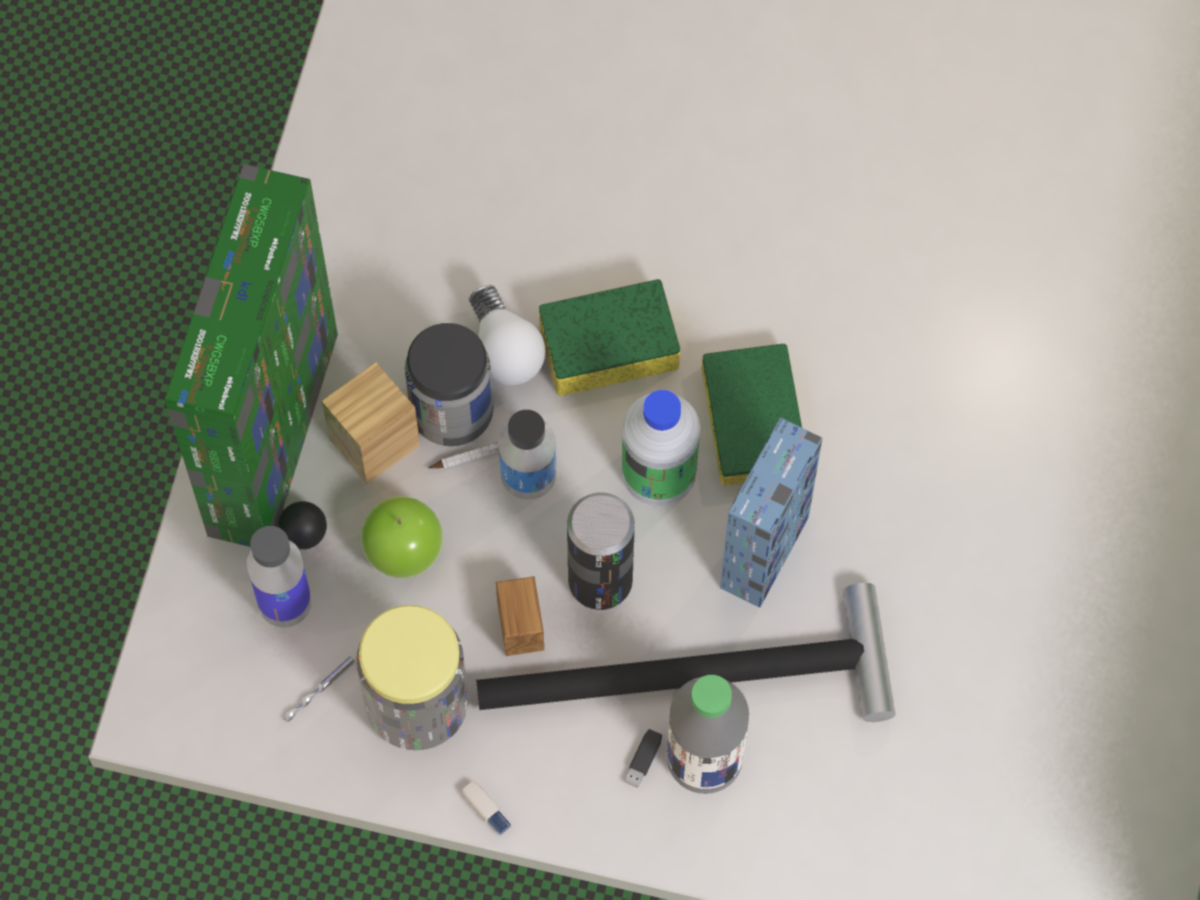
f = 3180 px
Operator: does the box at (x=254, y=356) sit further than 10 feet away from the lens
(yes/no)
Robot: no
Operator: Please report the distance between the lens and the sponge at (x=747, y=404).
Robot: approx. 8.6 feet
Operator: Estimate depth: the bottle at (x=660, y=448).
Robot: approx. 8.3 feet
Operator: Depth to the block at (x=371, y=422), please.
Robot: approx. 8.4 feet
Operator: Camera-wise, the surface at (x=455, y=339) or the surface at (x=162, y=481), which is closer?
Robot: the surface at (x=455, y=339)
